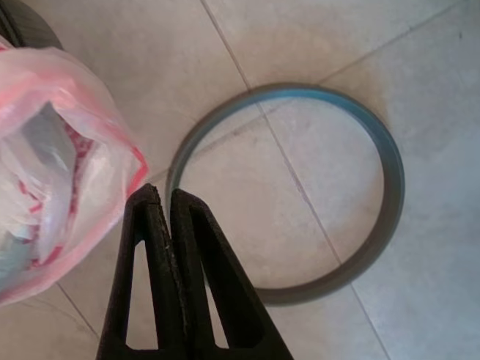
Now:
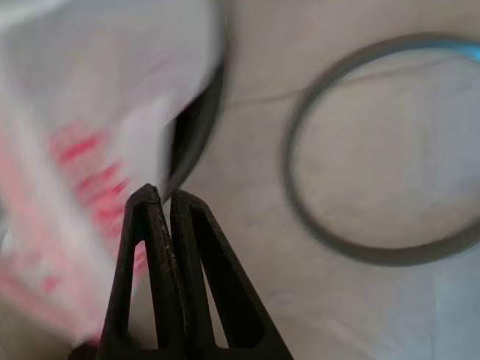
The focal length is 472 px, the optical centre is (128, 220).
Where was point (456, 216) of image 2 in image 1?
[353, 235]
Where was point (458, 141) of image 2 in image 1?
[323, 170]
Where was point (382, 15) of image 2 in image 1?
[209, 85]
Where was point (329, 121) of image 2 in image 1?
[202, 188]
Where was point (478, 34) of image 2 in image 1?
[298, 76]
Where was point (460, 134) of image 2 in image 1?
[322, 163]
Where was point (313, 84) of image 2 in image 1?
[174, 162]
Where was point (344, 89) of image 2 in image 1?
[203, 157]
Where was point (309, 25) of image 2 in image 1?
[149, 113]
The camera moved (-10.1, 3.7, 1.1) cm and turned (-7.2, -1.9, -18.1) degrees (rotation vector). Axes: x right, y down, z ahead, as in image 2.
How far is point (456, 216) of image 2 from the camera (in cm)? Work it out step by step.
Match in image 1: (353, 235)
Lens distortion: too large to triangulate
Depth by eye ≈ 52.0 cm
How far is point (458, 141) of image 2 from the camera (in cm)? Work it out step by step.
Match in image 1: (323, 170)
Lens distortion: too large to triangulate
Depth by eye ≈ 48.8 cm
